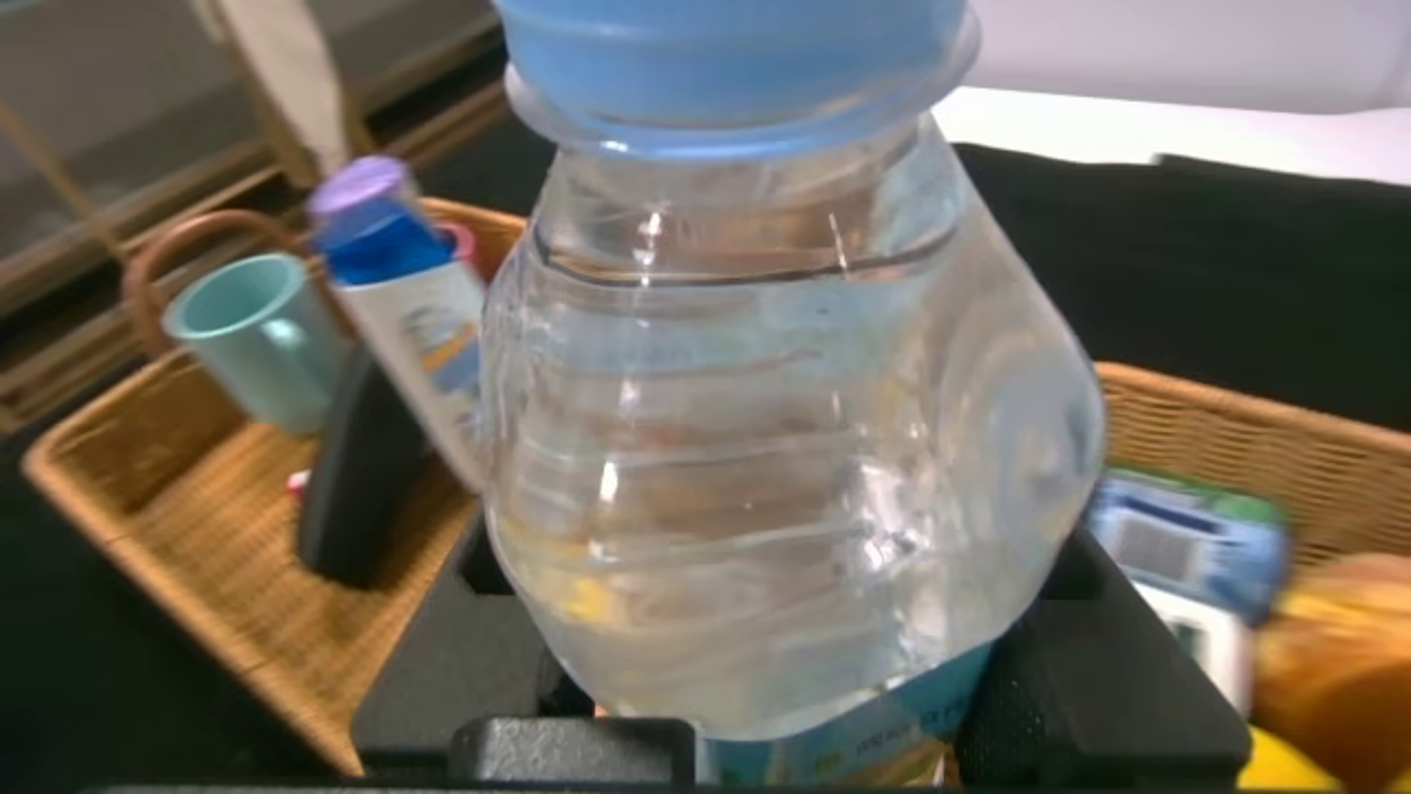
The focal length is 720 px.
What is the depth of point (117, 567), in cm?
42.2
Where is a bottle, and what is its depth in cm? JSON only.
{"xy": [408, 290], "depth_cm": 31.1}
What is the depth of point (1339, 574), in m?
0.238
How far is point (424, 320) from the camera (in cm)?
32.2
